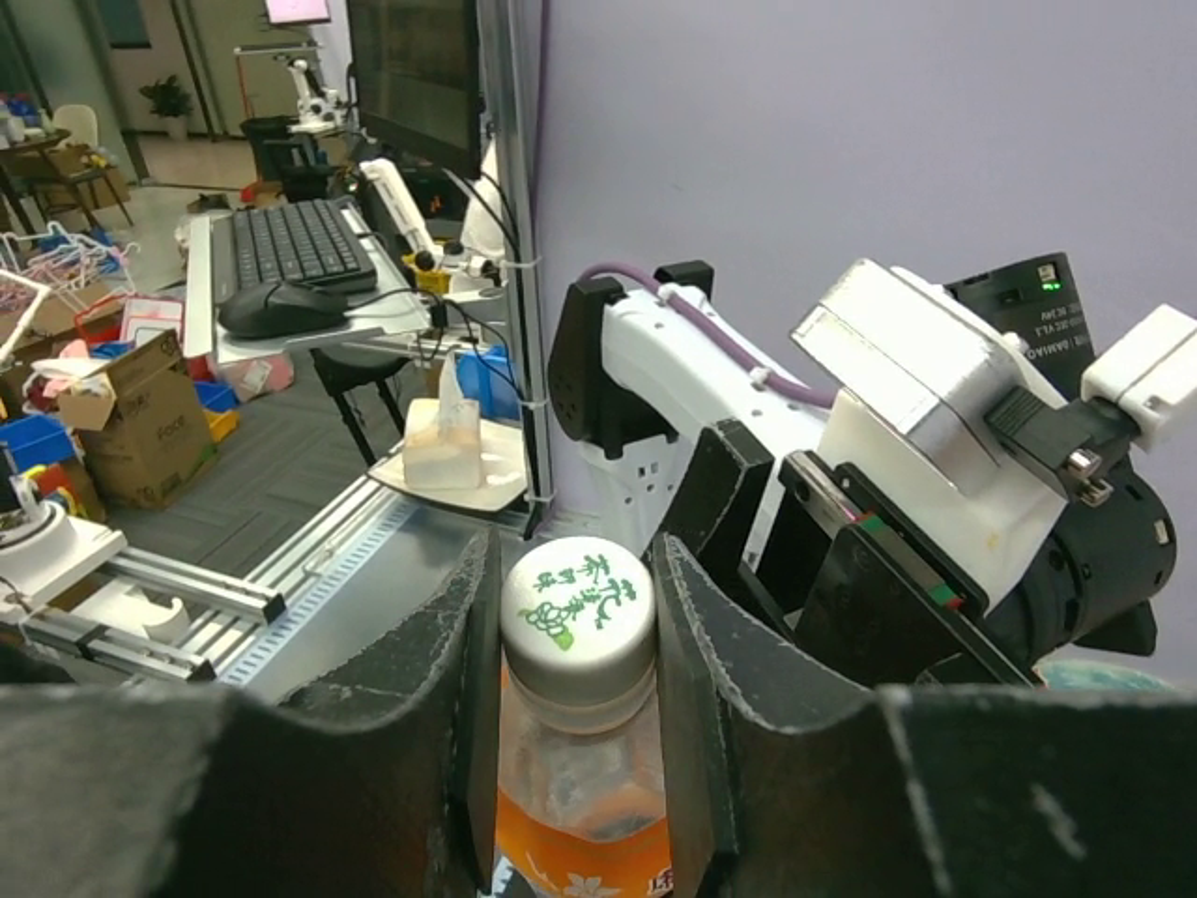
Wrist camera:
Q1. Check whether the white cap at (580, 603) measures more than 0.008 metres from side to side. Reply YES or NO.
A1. YES

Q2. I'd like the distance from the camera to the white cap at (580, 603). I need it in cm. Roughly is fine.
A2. approx. 12 centimetres

